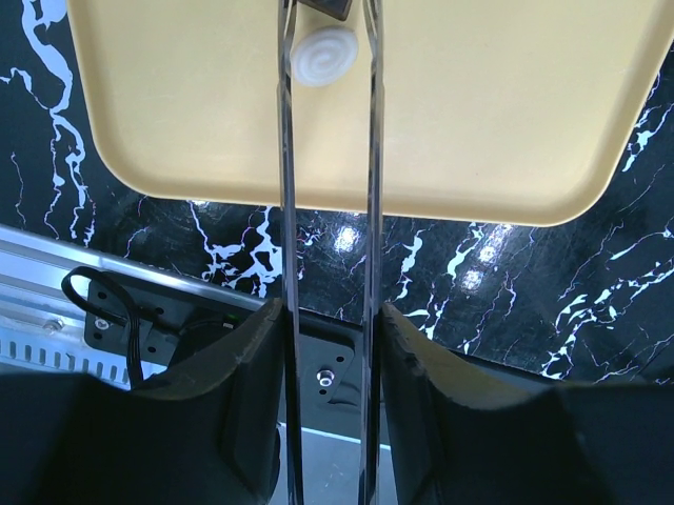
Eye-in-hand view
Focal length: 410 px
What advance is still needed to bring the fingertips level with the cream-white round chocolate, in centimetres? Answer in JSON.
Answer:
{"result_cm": 13.6}
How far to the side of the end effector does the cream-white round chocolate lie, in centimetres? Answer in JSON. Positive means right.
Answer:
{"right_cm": -0.7}
